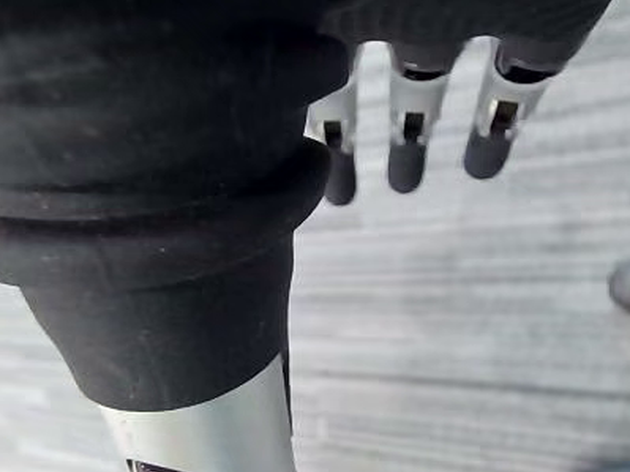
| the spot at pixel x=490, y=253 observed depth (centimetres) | 60.0 |
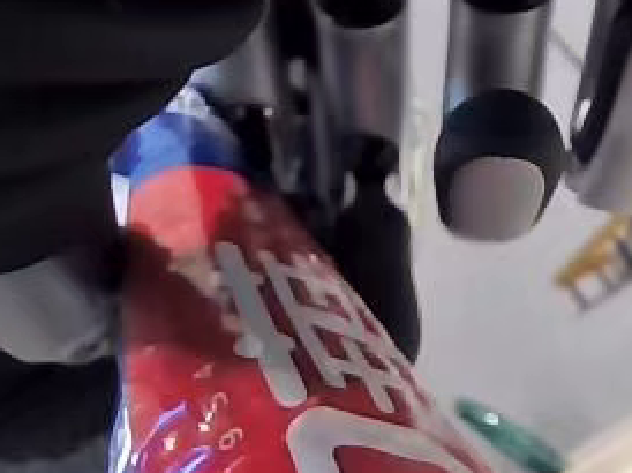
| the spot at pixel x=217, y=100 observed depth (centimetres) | 15.8 |
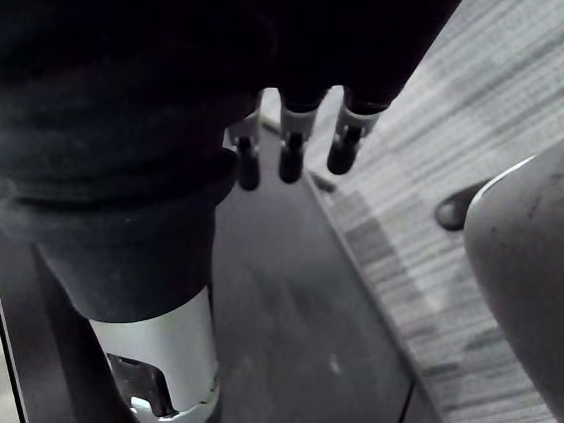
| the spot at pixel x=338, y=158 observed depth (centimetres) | 16.6 |
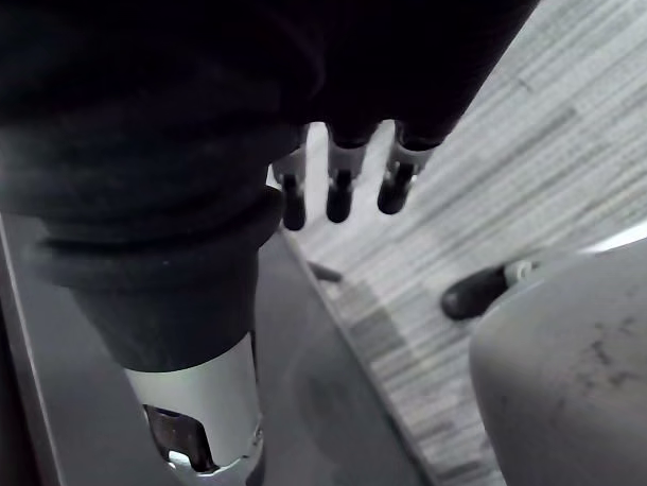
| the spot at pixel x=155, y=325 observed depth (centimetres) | 5.9 |
